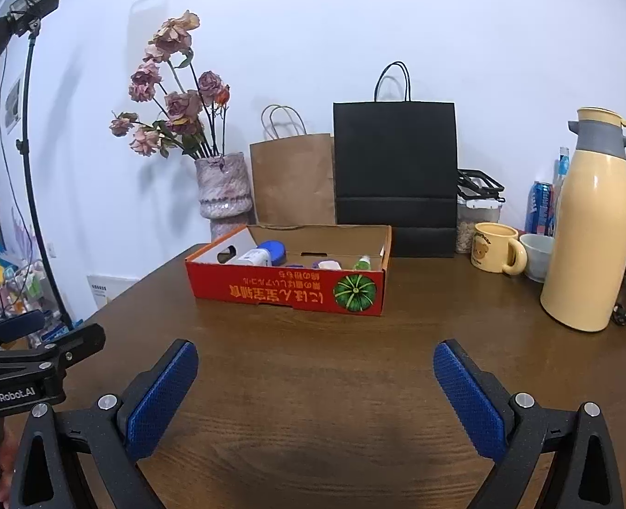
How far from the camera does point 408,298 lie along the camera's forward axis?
1.375 ft

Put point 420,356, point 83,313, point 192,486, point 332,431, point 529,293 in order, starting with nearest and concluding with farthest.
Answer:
point 192,486
point 332,431
point 420,356
point 529,293
point 83,313

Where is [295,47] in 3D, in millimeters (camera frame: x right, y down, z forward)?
(-45, -505, 559)

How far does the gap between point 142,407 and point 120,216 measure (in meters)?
1.041

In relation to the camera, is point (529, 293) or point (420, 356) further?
point (529, 293)

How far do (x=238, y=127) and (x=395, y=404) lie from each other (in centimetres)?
69.3

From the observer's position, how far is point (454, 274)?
18.68 inches

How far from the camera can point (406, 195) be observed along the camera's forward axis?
1.764ft

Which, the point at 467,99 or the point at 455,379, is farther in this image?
the point at 467,99

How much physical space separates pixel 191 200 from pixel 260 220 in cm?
25.0

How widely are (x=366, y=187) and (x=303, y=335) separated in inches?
13.02

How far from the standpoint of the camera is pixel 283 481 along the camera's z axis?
168 millimetres

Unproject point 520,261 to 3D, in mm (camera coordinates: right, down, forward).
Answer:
(364, 12, 403)

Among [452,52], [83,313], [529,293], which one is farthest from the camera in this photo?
[83,313]

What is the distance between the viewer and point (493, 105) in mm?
511

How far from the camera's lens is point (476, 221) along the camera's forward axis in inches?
20.76

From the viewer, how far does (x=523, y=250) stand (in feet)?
1.311

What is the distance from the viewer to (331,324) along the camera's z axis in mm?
372

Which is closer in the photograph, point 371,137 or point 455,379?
point 455,379

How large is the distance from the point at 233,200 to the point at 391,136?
0.369m

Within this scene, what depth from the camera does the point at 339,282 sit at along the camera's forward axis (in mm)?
375

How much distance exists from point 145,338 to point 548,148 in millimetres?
954

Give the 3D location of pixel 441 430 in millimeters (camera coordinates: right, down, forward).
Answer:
(112, 154, 196)
